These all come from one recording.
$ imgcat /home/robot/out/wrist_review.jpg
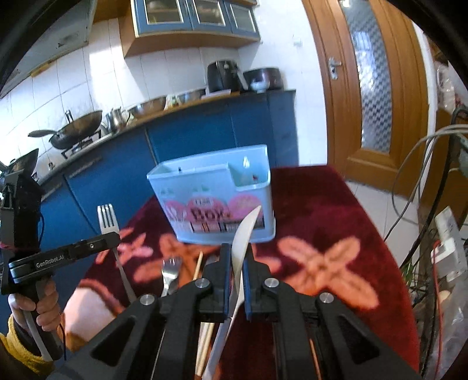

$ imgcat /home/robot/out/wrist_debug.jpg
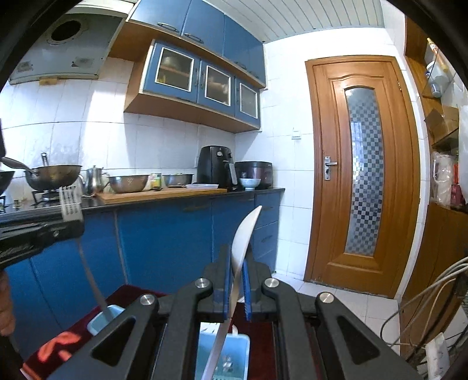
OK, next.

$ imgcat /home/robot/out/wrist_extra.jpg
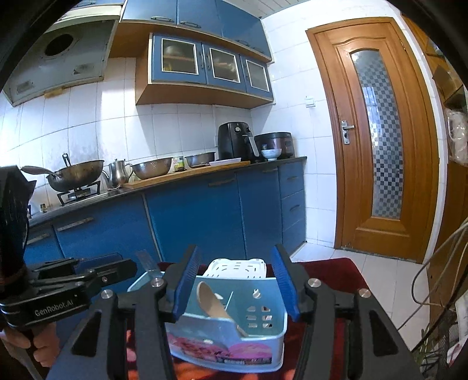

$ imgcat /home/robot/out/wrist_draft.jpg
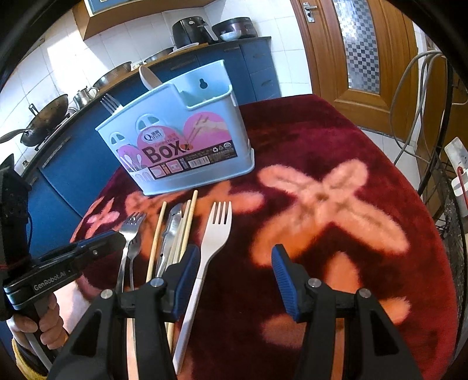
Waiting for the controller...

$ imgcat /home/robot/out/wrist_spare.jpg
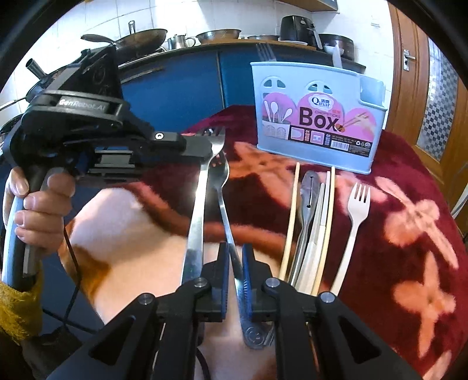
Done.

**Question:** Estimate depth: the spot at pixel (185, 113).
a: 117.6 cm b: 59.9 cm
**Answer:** b

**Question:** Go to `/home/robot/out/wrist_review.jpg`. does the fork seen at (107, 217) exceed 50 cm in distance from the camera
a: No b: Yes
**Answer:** a

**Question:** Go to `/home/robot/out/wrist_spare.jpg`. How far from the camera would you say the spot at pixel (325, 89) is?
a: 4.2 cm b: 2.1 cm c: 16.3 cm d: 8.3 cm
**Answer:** c

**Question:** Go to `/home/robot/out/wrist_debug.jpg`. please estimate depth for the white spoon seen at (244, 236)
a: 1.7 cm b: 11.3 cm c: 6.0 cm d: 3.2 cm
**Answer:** b

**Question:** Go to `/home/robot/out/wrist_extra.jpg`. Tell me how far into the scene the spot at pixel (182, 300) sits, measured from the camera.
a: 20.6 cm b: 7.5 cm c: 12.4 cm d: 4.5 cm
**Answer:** b

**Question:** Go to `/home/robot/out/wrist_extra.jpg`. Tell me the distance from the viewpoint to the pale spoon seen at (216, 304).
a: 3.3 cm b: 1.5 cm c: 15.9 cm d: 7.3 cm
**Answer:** c

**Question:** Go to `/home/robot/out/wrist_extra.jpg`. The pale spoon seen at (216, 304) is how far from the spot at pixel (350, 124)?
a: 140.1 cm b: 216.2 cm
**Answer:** a

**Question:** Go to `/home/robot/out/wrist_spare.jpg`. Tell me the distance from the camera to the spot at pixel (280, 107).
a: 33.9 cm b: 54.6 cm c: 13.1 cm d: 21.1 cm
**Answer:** d

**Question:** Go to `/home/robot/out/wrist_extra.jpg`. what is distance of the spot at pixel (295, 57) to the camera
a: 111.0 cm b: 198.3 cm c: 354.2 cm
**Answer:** a

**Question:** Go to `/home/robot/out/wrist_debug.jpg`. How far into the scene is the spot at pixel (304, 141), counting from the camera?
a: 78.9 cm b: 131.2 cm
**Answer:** b

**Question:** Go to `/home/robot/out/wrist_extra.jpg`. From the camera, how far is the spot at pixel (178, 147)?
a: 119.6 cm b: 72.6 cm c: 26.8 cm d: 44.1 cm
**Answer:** a

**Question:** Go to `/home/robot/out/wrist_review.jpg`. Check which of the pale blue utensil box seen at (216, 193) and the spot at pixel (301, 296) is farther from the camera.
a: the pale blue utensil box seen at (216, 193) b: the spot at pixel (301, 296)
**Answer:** a

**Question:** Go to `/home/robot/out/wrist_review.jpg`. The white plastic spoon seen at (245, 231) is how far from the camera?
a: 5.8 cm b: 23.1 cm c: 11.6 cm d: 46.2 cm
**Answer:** c

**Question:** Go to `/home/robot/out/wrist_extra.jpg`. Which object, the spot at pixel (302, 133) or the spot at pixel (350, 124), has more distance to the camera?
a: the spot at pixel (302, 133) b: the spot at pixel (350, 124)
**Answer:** a

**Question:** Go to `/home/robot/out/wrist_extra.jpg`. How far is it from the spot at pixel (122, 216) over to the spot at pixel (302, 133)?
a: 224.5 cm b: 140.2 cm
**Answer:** b

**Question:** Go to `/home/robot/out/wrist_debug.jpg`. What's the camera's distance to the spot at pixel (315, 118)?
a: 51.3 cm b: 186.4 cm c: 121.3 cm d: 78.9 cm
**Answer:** c

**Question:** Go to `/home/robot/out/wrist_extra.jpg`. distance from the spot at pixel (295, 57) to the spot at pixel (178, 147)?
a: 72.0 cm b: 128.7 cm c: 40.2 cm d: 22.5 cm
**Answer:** b

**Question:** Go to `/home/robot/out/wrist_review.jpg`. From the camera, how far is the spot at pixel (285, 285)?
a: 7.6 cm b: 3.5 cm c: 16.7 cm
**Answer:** a

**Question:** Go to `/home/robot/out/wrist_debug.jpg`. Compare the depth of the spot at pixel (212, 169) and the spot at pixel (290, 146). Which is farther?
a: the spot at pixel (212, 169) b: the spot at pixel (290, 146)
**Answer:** b

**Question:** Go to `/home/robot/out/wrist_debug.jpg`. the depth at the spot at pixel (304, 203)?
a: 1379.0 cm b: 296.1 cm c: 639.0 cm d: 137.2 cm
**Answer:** d

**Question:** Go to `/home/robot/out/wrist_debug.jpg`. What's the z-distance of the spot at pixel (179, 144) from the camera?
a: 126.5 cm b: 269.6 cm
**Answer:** a

